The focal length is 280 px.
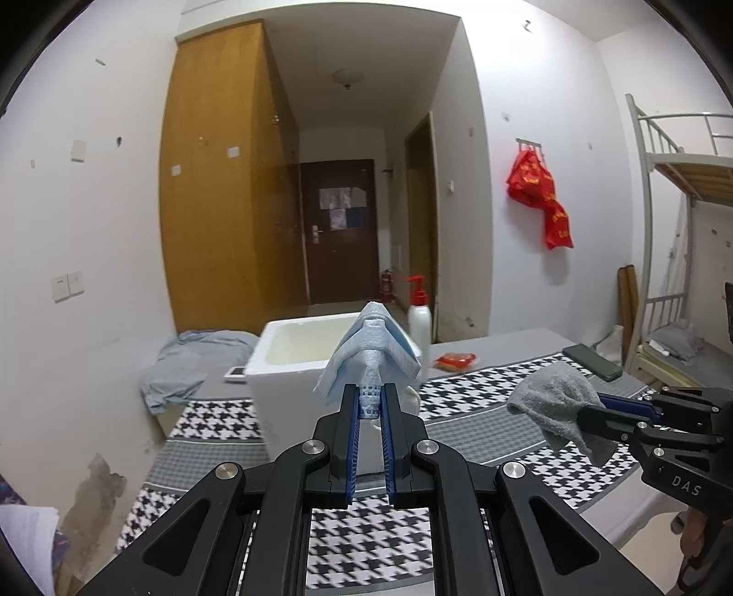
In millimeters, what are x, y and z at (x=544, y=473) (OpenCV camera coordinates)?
(225, 197, 270)

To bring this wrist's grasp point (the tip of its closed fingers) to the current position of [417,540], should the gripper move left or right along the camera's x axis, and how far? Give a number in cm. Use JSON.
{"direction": "right", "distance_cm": 4.9}

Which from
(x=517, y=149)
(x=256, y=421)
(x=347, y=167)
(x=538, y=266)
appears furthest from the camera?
(x=347, y=167)

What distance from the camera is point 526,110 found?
116.2 centimetres

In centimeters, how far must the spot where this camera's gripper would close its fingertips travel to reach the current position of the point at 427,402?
36.1

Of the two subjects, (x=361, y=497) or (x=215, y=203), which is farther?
(x=215, y=203)

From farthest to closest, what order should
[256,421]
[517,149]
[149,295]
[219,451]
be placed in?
[517,149], [149,295], [256,421], [219,451]

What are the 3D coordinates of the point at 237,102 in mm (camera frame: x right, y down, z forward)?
(-714, -1176, 1072)

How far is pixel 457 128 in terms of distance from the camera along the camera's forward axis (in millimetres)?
1493

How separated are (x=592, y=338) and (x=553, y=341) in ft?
5.480

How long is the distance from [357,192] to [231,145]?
271.4 centimetres

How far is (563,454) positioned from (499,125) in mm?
1632

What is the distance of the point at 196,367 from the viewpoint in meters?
1.110

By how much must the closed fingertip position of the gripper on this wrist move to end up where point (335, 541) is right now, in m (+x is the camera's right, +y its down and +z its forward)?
(-0.034, 0.193, 0.092)

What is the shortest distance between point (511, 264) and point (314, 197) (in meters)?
3.009

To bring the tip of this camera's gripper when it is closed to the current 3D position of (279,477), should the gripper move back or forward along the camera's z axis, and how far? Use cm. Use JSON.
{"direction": "back", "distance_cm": 6.6}

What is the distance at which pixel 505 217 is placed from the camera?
4.453 feet

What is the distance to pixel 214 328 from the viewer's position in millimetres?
1442

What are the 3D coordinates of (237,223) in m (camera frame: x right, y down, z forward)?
(-0.676, -0.495, 1.289)

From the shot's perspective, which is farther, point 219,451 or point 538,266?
point 538,266

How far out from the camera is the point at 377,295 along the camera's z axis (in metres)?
4.127

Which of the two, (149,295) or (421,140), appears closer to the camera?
(149,295)

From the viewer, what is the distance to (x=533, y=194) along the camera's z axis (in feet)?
4.047

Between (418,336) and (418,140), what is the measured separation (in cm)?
255.6

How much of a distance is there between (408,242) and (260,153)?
1.898m

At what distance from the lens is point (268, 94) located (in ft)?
4.592

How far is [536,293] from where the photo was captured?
59.81 inches
